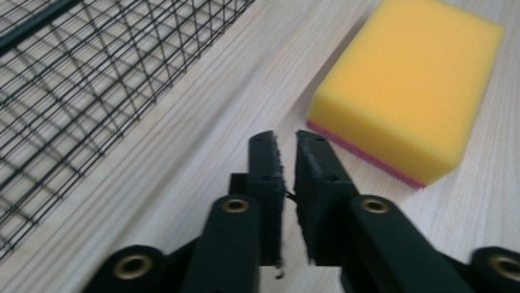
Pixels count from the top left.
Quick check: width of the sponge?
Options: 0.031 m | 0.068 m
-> 0.068 m
